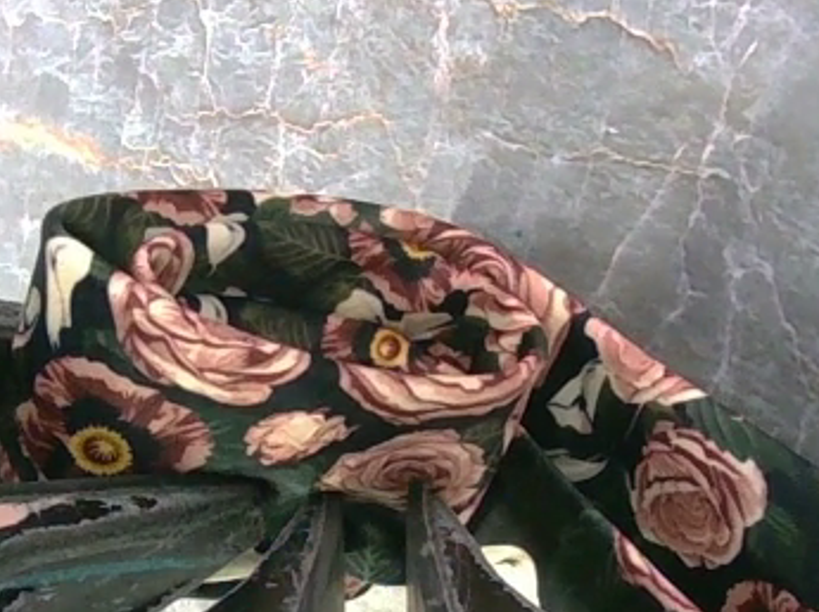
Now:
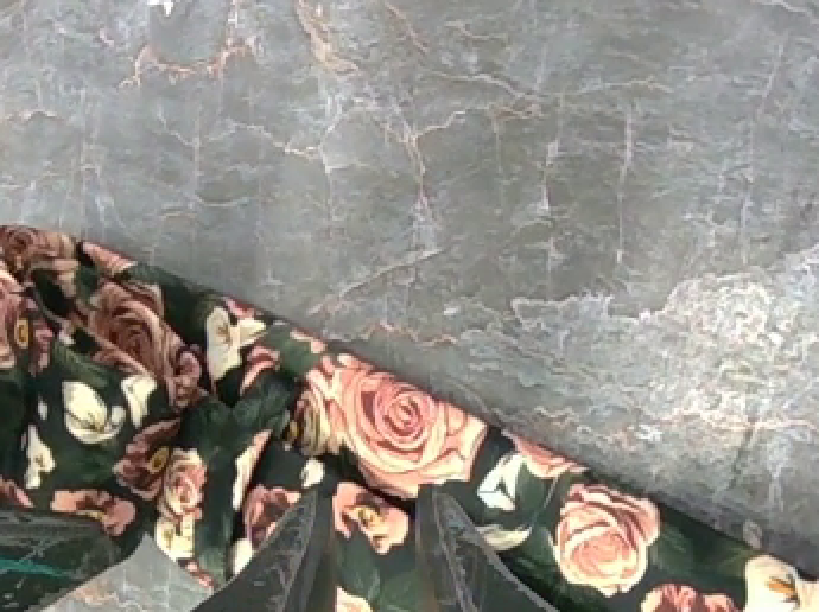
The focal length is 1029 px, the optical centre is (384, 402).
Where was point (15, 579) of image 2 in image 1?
moved
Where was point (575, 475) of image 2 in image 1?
moved
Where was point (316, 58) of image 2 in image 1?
out of view
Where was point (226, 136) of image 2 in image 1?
out of view
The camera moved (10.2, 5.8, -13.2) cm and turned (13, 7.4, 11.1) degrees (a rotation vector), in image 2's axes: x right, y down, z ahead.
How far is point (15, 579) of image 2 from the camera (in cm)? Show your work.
Match in image 1: it moved, so can't triangulate
Depth by eye ≈ 19.6 cm
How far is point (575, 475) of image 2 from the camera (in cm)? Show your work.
Match in image 1: it moved, so can't triangulate
Depth by eye ≈ 18.2 cm
